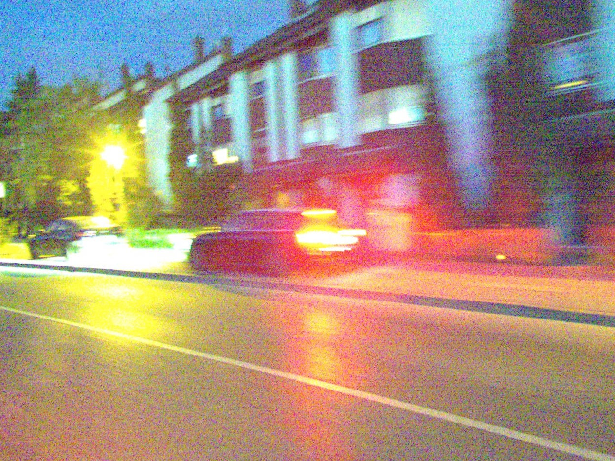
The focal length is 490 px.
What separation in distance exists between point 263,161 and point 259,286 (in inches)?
504

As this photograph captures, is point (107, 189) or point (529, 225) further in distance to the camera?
point (107, 189)

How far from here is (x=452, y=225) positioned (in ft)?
34.0

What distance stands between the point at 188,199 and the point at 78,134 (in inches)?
369

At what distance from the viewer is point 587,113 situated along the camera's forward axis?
10.3 meters

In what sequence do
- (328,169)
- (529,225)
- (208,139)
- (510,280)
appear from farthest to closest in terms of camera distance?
(208,139) → (328,169) → (529,225) → (510,280)

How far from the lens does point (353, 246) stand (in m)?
10.4

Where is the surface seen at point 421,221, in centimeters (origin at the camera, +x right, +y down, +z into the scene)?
(260, -20, 1086)

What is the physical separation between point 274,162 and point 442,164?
1212 centimetres

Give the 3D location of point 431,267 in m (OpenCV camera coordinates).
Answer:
(2.78, 0.80, 10.63)

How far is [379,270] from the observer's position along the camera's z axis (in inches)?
424

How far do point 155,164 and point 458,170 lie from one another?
2576 centimetres

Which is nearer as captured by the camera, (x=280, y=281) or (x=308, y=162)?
(x=280, y=281)

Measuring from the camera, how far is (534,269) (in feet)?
30.3

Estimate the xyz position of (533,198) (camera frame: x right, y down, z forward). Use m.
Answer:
(4.32, -0.60, 8.88)

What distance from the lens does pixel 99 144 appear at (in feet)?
90.9

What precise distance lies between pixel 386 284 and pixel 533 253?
453 cm

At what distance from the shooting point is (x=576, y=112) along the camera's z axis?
34.4ft

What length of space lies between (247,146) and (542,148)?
57.0 ft

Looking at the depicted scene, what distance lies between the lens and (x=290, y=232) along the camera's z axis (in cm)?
1023

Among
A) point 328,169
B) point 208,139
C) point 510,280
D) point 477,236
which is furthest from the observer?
point 208,139

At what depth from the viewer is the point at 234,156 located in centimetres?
2510

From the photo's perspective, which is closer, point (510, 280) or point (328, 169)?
point (510, 280)
